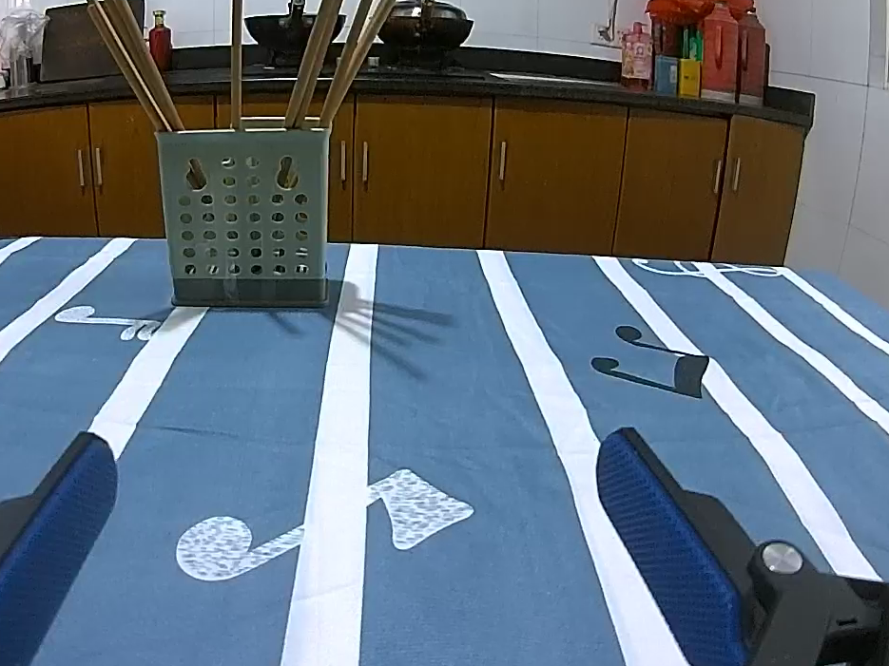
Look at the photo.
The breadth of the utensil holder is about 129 millimeters.
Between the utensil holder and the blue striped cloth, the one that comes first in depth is the blue striped cloth.
